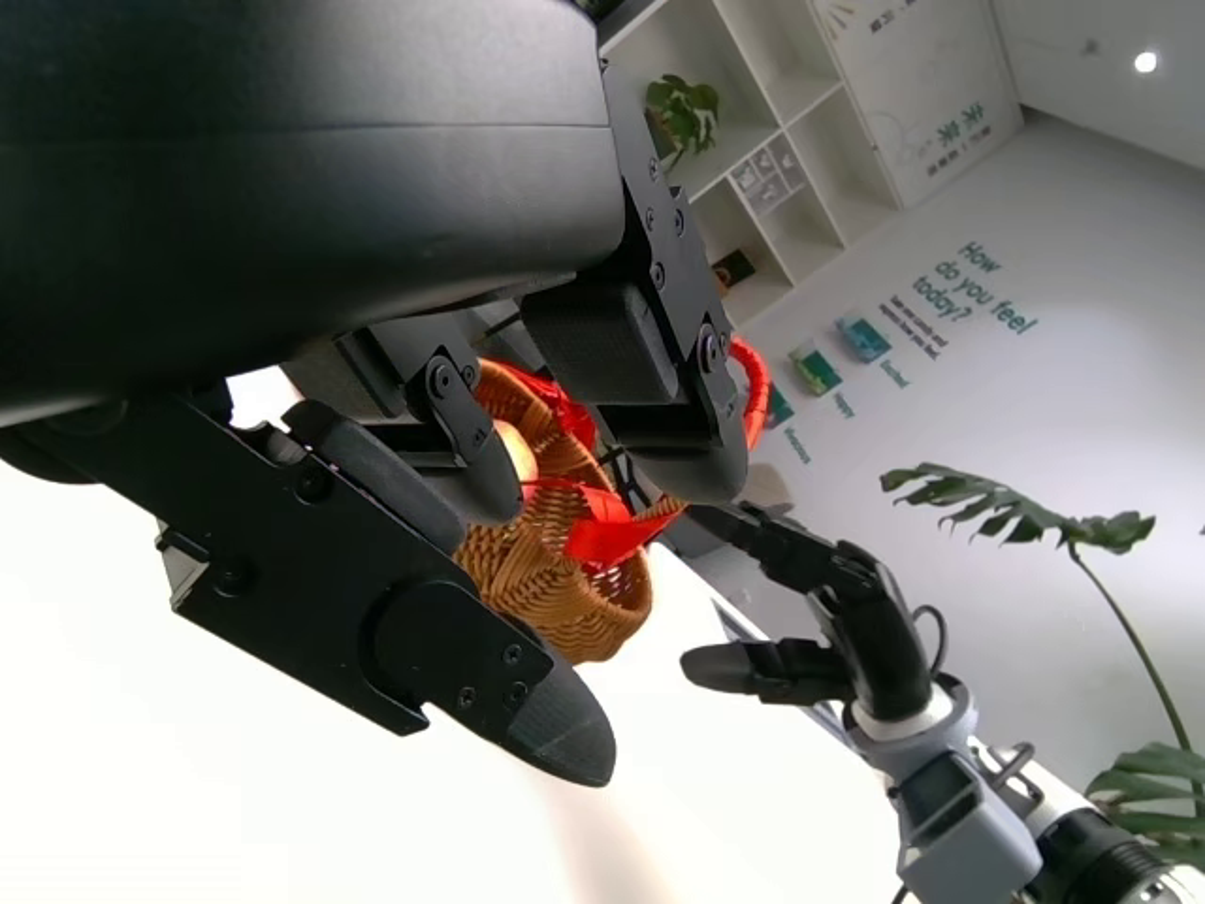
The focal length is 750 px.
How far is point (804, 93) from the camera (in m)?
3.549
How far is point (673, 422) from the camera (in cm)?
15.5
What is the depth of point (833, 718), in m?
1.073
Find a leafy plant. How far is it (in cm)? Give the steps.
Location: (684, 108)
Opposite edges: (673, 75), (701, 151)
Span in pixels = √((701 − 673)² + (151 − 75)²) = 81 px
Actual span ≈ 37.6 cm
Depth = focal length × actual span / span in pixels = 750 × 37.6 / 81 = 348.1 cm
